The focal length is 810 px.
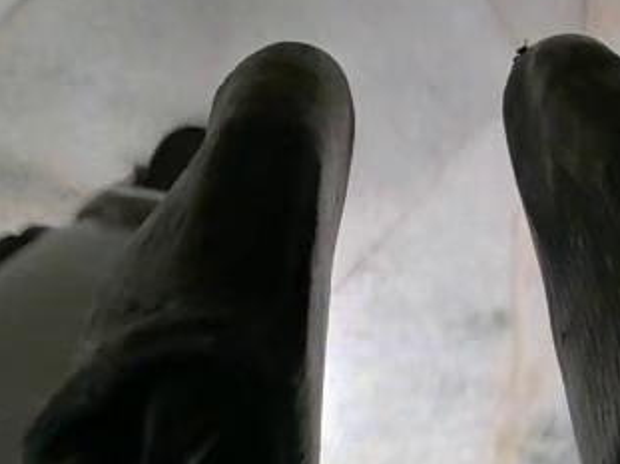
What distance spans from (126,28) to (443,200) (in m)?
0.287

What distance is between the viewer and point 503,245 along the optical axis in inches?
26.43

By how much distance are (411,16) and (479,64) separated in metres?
0.069

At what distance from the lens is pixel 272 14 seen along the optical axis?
0.632 m

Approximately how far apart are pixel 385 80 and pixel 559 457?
36.6cm

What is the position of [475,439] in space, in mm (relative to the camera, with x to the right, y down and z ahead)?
(145, 180, 697)

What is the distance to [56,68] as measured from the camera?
2.065 ft

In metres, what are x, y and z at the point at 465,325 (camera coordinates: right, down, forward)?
(0.133, 0.080, 0.681)

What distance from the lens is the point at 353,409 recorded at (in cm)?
68.9

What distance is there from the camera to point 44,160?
0.640m

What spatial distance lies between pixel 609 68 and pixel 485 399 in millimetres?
633

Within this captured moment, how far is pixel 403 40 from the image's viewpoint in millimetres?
640

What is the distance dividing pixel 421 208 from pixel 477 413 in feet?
0.615

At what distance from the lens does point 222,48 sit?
2.077 ft

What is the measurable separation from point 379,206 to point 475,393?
0.185 meters

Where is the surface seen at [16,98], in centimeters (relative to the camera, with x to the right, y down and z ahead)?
(-22.2, -10.3, 63.2)

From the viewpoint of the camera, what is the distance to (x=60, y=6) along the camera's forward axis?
623 millimetres

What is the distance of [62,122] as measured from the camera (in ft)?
2.086
